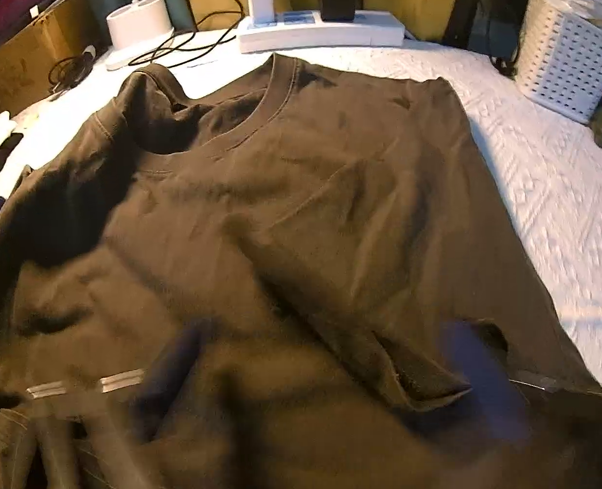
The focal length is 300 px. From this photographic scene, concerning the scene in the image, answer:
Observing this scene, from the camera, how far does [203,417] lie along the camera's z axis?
0.360ft

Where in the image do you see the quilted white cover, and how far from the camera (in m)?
(574,203), 0.149 m

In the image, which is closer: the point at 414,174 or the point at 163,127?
the point at 414,174

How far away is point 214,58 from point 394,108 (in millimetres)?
215

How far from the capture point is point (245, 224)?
0.518 ft

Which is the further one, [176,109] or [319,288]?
[176,109]

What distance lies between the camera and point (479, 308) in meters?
0.12

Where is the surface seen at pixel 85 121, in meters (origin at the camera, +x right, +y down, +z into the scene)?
(-0.158, -0.085, 0.161)

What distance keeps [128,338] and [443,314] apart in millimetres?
155

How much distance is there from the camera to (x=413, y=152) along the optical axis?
167 mm

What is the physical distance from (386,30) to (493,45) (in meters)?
0.14

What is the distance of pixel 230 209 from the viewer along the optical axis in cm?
16.4

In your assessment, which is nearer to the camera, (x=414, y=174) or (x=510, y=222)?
(x=510, y=222)

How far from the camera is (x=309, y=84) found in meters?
0.22

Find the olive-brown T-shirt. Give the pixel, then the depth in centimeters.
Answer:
(292, 193), 16.5 centimeters

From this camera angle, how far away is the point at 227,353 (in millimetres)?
126

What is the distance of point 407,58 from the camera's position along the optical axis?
10.04 inches

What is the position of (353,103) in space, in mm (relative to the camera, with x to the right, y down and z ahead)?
(37, -104, 201)

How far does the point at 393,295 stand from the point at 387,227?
3.6cm
